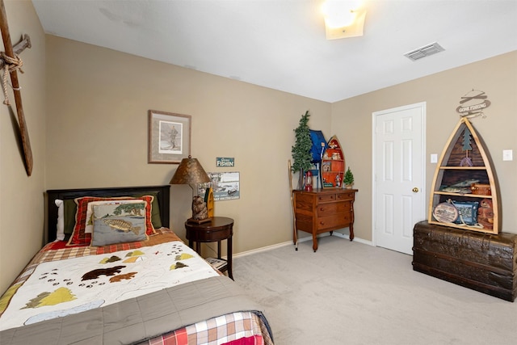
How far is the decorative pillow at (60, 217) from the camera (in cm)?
216.2
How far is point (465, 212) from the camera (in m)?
2.73
